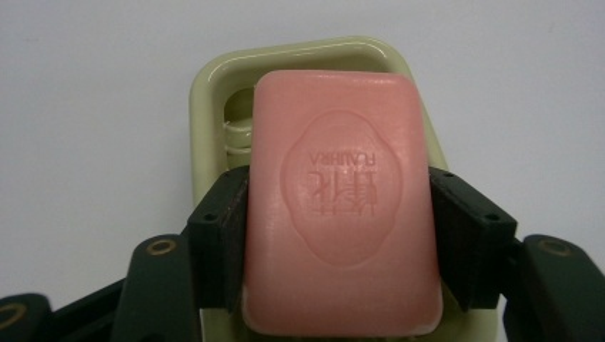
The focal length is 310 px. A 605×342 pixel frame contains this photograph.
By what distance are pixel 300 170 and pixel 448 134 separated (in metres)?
0.101

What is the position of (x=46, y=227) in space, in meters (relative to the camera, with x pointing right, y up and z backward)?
(-0.106, -0.023, -0.127)

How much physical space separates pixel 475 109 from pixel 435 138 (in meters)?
0.060

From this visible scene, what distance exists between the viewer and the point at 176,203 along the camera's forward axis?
5.20 inches

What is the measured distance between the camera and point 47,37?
16.4 centimetres

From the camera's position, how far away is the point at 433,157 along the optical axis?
0.107 m

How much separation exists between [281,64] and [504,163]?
0.109 metres

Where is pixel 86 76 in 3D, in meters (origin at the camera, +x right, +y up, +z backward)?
(-0.109, 0.048, -0.155)

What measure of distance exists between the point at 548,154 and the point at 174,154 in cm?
17.2

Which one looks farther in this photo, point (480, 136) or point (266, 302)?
point (480, 136)

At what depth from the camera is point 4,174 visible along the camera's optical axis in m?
0.136

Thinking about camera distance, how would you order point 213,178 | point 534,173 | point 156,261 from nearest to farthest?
point 156,261, point 213,178, point 534,173

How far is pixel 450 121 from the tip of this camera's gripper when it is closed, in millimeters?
77

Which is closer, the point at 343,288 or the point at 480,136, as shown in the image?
the point at 343,288

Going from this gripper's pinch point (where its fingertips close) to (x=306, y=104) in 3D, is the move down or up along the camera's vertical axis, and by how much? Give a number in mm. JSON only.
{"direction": "up", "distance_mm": 25}

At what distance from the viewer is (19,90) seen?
15.2cm

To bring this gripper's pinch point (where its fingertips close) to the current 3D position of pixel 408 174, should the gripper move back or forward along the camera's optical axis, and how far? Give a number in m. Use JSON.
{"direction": "back", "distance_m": 0.037}

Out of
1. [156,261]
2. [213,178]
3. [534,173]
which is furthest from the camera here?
[534,173]

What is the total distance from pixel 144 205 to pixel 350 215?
0.098 metres

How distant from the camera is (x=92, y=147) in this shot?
5.55 inches

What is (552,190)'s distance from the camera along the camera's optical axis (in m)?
0.137

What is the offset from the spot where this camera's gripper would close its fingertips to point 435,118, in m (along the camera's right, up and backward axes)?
(0.055, 0.033, -0.035)

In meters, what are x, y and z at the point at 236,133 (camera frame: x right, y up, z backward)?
(-0.027, 0.015, -0.126)

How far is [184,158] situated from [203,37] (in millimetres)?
71

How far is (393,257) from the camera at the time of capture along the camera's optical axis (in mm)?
71

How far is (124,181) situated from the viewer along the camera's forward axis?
0.444ft

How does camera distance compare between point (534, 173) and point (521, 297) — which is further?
point (534, 173)
